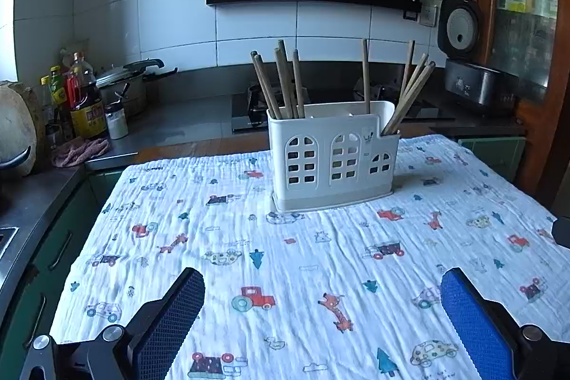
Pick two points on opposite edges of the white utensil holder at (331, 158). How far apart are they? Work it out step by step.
Real size ≈ 15.5 cm
Edges: (331, 103), (339, 206)
Size in pixels = √((339 − 331)² + (206 − 103)²) = 103 px
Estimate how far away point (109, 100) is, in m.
0.788
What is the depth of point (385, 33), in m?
1.179
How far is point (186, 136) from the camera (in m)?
0.726
